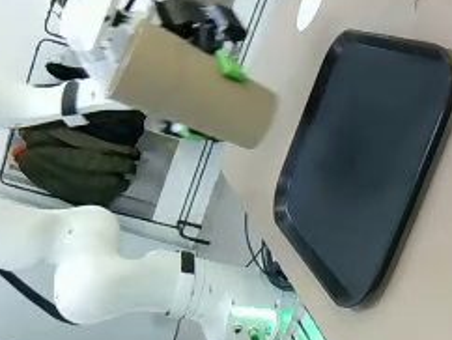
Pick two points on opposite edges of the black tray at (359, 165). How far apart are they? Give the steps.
Real span ≈ 26.5 cm
Opposite edges: (316, 278), (405, 40)
Span in pixels = √((405 − 316)² + (278 − 40)²) = 254 px
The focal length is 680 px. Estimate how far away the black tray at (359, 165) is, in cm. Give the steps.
Depth = focal length × real span / span in pixels = 680 × 26.5 / 254 = 70.9 cm
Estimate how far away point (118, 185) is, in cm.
423.4
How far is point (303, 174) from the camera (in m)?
0.85
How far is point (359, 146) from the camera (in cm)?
72.8
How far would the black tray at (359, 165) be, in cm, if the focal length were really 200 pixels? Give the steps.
Depth = focal length × real span / span in pixels = 200 × 26.5 / 254 = 20.9 cm
